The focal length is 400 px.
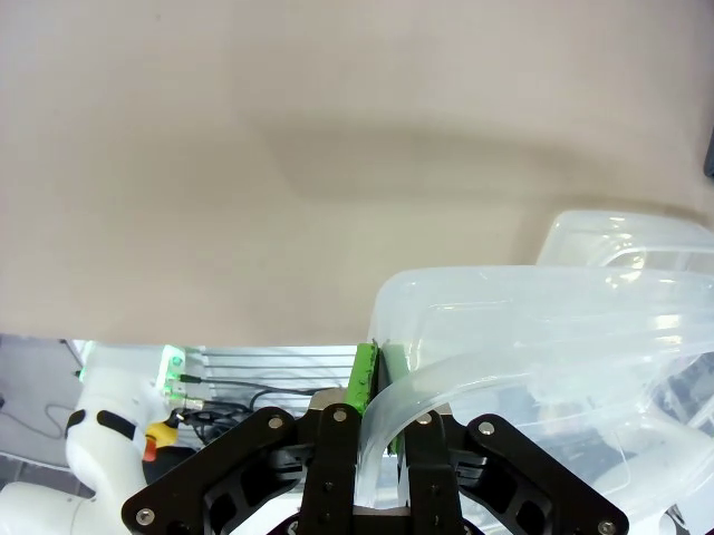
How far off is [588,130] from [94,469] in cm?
65.4

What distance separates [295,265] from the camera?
0.375 meters

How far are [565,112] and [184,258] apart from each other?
0.373m

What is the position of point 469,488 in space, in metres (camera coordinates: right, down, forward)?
(0.033, 0.063, 0.104)

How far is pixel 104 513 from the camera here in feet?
1.109

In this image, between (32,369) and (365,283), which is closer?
(365,283)

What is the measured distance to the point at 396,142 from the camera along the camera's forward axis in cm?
31.4

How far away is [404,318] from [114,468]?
0.433m

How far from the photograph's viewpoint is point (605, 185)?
359mm

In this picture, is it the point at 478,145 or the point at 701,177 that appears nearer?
the point at 478,145

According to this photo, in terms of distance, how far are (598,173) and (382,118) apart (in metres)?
0.230

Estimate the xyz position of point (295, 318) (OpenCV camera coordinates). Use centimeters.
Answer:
(-6.4, 4.6, 41.6)

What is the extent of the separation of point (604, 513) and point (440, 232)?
0.319m

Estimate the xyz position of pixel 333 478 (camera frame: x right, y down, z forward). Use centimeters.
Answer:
(-0.5, 4.7, 8.4)

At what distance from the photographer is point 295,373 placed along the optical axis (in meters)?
0.683

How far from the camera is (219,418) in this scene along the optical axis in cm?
70.4

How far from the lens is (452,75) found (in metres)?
0.285

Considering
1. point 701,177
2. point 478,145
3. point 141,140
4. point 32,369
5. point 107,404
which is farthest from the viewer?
point 32,369

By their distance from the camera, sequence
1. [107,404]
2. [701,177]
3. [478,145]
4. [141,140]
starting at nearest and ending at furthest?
[141,140] → [478,145] → [701,177] → [107,404]

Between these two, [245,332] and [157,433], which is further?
[157,433]

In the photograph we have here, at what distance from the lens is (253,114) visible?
287mm

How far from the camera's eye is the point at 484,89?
0.961 feet

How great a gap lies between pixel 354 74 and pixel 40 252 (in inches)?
13.79
